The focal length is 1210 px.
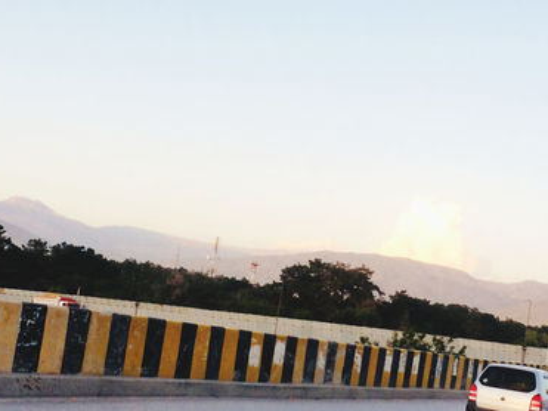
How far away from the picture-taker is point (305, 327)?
75996 millimetres

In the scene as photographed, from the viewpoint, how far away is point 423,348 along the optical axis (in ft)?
145

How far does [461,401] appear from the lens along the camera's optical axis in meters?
29.3

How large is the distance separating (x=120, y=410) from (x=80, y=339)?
1.60 metres

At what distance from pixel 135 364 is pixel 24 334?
260cm

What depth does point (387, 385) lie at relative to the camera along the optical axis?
26.9 metres

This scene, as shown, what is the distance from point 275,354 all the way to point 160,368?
3.84 metres

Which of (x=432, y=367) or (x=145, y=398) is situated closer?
(x=145, y=398)

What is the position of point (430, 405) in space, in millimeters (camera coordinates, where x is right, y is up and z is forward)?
(3368, -4309, 25818)

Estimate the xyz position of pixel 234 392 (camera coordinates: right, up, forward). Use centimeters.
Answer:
(-64, -303, 1960)

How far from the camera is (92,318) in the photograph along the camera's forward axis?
1639 centimetres

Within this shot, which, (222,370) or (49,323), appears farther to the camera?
(222,370)

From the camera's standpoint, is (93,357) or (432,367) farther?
(432,367)

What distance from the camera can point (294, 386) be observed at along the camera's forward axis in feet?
70.6

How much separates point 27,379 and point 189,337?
4.19 metres

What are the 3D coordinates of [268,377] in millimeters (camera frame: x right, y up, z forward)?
(-102, -3011, 21125)

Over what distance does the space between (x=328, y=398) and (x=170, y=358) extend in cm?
549

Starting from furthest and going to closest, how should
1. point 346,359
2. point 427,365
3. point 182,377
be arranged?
1. point 427,365
2. point 346,359
3. point 182,377

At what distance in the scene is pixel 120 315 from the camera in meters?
17.0

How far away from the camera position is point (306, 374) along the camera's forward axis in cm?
2264

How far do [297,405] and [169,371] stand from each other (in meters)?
2.79

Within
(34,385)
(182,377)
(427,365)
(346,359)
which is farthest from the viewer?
(427,365)

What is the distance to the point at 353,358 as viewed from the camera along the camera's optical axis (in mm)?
24808
